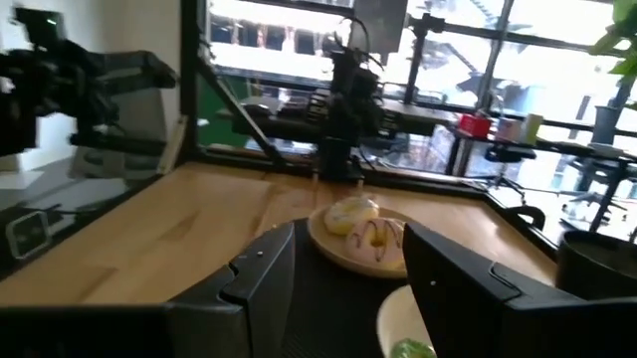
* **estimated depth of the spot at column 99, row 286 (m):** 0.34
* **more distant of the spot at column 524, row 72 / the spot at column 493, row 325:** spot at column 524, row 72
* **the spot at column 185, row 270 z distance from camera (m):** 0.39
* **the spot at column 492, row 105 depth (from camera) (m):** 3.33
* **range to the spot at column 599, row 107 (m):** 3.02
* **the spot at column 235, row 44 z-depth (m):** 3.31
